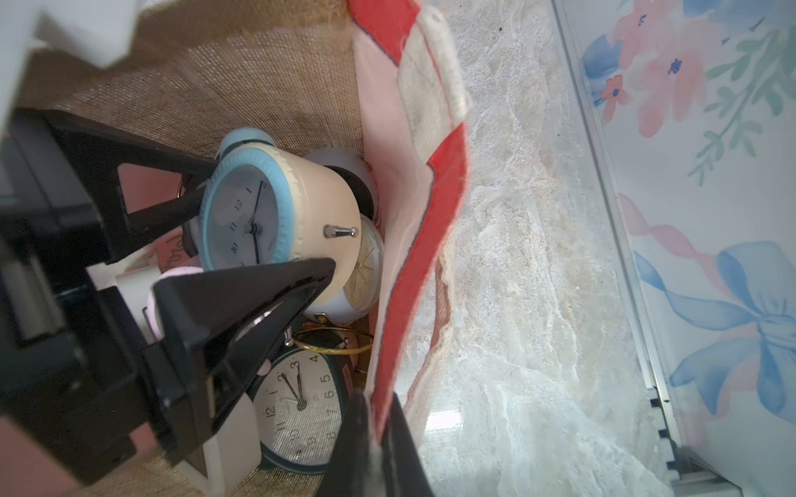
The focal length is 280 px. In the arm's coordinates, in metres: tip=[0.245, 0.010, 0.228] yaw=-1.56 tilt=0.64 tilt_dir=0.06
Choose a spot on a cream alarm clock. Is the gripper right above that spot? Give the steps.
Cream alarm clock: pixel (258, 211)
Going straight down, the gripper lands at: (393, 333)
Offset right in the image ≈ -0.074 m
Offset up in the image ≈ 0.079 m
Image right, in the arm's axes = (cos(yaw), sin(yaw)) = (cos(-1.56), sin(-1.56)) = (0.011, -1.000)
Image up, in the arm's axes = (-sin(yaw), cos(yaw)) = (1.000, 0.011)
Move = offset right × image right + offset up × image up = -0.074 × (0.011, -1.000) + 0.079 × (1.000, 0.011) = (0.078, 0.075) m
Target = tip + move = (0.245, 0.010) + (0.078, 0.075) = (0.323, 0.085) m
Length of the move = √(0.078² + 0.075²) = 0.108 m
Lined up (within 0.02 m)? 0.108 ≥ 0.02, so no
